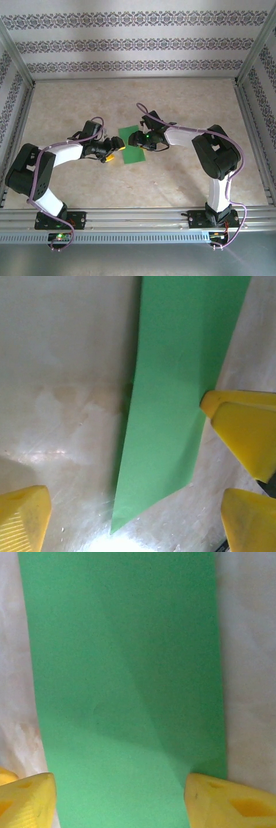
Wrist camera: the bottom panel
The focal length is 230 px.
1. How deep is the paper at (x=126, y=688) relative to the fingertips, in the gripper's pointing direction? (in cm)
2.3 centimetres
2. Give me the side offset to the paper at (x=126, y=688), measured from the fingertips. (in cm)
right 0.2 centimetres
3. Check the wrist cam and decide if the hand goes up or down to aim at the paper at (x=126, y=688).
up
